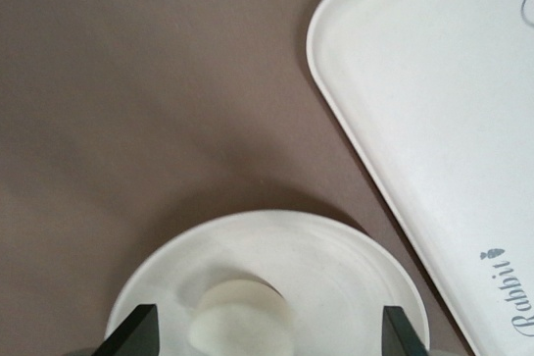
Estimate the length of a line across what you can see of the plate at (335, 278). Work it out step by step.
Physical size ≈ 18.4 cm
Opposite edges: (112, 312), (424, 312)
Size in the image = 424 − 112 = 312 px
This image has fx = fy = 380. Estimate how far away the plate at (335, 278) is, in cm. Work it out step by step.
Distance from the camera = focal length × physical size / size in the image = 380 × 18.4 / 312 = 22.4 cm
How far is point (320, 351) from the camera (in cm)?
25.2
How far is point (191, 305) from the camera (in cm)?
23.7
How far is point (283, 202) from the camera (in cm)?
22.8
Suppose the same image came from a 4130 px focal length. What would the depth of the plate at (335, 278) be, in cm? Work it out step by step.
Distance from the camera = focal length × physical size / size in the image = 4130 × 18.4 / 312 = 243.6 cm
